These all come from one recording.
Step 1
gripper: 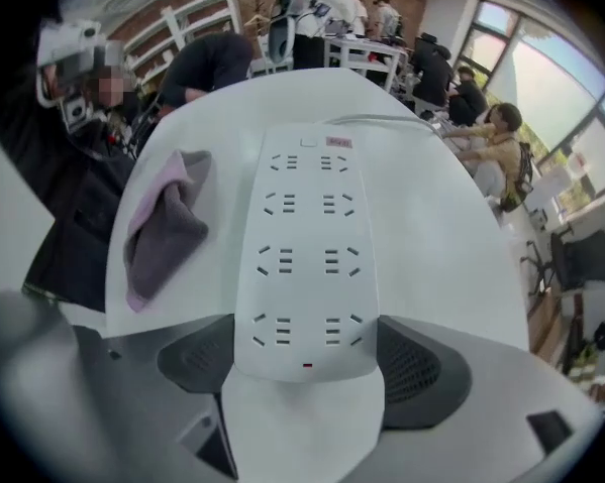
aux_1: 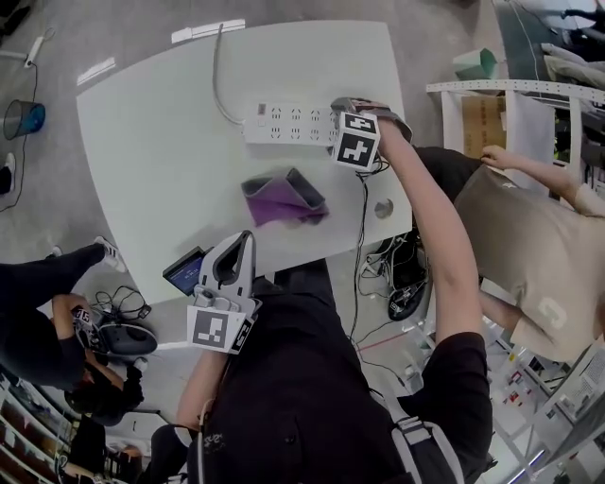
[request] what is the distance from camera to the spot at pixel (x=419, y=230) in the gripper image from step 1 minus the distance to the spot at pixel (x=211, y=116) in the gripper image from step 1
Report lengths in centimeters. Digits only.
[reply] -6.1
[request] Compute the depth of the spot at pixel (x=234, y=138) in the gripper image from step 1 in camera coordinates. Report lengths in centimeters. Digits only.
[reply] 16.9
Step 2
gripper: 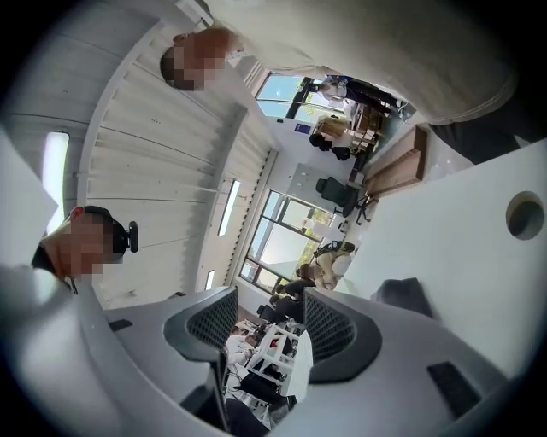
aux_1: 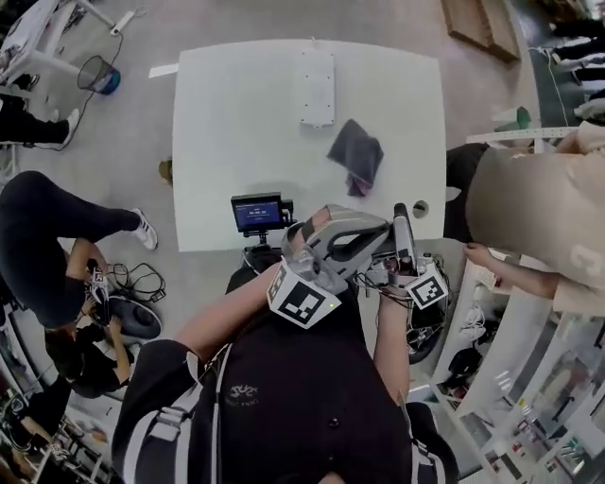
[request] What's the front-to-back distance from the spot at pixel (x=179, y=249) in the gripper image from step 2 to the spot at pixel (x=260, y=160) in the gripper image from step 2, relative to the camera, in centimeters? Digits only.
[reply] 133.4
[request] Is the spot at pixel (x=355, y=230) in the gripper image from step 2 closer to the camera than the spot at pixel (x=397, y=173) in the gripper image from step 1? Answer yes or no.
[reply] No.
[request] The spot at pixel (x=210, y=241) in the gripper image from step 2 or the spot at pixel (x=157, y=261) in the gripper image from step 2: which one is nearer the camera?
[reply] spot at pixel (x=157, y=261) in the gripper image from step 2
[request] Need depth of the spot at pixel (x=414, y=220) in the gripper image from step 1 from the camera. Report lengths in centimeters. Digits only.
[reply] 12.8
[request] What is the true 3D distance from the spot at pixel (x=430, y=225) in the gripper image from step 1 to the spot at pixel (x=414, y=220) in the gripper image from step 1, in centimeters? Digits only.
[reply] 2.0
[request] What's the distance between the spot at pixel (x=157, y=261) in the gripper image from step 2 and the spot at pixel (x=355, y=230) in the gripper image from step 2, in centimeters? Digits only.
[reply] 377.6
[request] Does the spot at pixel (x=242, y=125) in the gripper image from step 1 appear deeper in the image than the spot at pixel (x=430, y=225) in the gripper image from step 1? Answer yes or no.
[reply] Yes.
